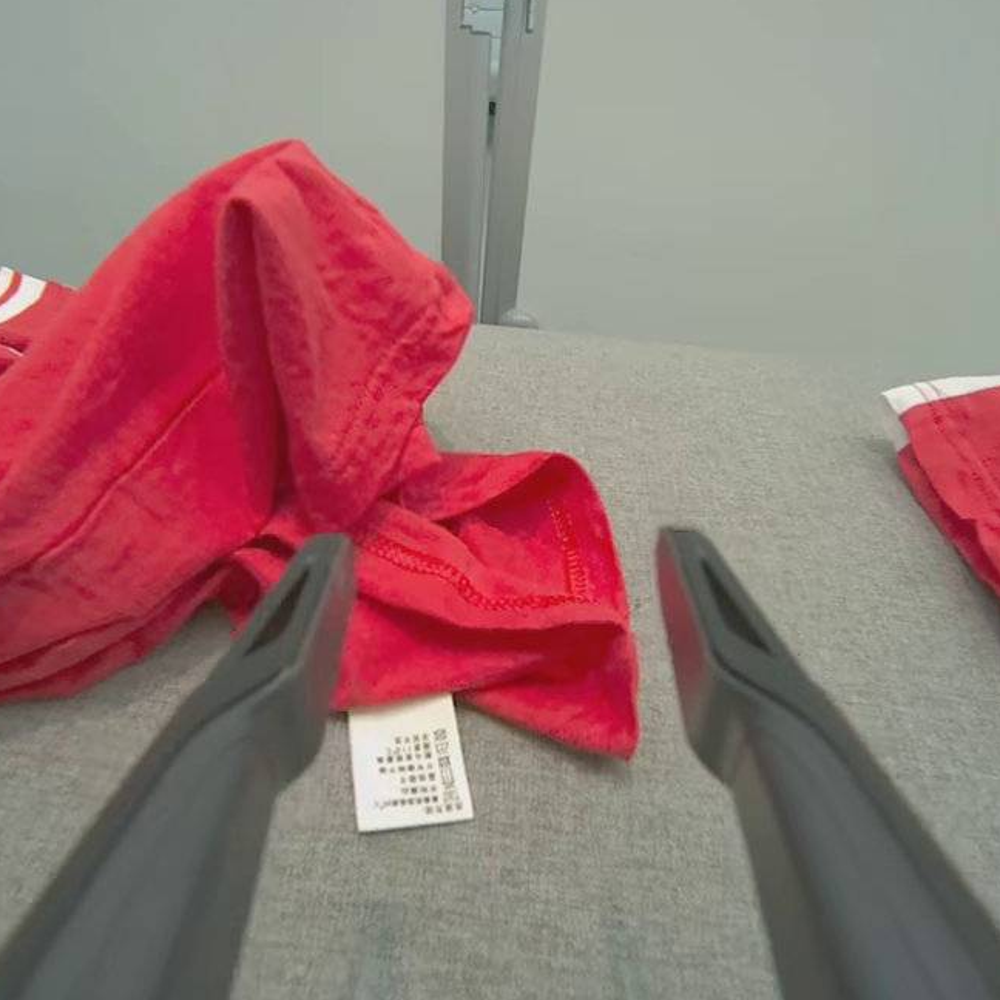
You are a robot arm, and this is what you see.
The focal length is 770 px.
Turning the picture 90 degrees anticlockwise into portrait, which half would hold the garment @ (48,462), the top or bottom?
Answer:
bottom
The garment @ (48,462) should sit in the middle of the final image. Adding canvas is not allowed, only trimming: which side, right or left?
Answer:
right
